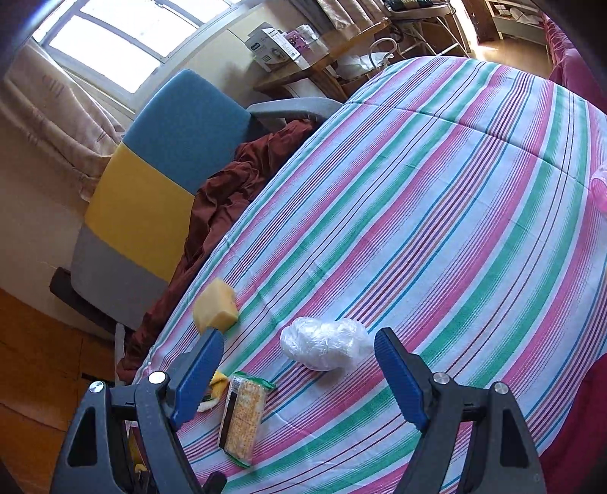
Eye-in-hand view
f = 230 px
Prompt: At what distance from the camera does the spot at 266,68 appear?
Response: The z-distance from the camera to the spot at 266,68 is 820 mm.

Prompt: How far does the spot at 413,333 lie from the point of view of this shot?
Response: Measured from the camera, the spot at 413,333 is 157 mm away.

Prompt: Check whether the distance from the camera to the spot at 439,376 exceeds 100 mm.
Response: No.

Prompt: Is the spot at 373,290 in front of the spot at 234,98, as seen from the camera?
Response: Yes.

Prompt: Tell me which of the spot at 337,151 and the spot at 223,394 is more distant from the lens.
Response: Measured from the camera, the farther of the spot at 337,151 and the spot at 223,394 is the spot at 337,151.

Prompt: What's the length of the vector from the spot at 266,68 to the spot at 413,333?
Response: The segment joining the spot at 266,68 and the spot at 413,333 has a length of 1224 mm.

